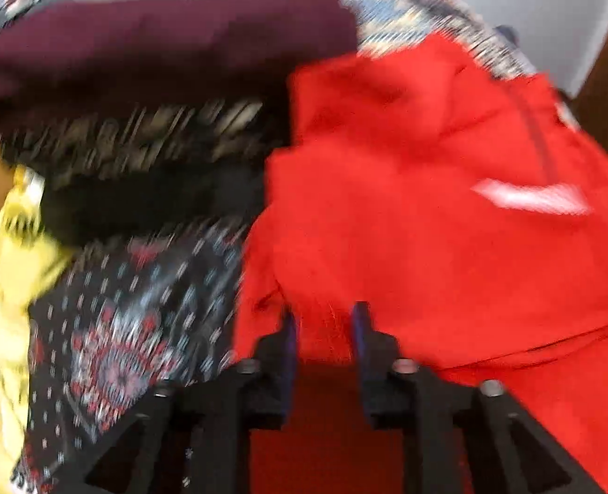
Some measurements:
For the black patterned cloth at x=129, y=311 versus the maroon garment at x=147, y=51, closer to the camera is the maroon garment.
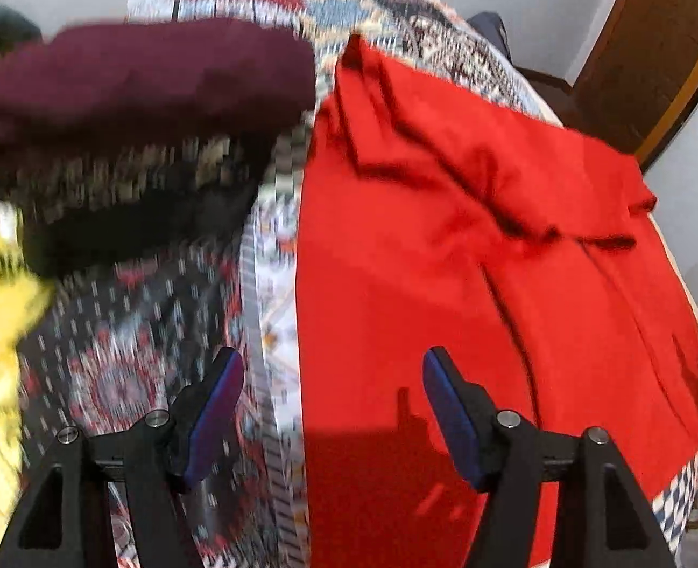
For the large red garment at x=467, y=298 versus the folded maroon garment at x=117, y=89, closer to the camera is the folded maroon garment.
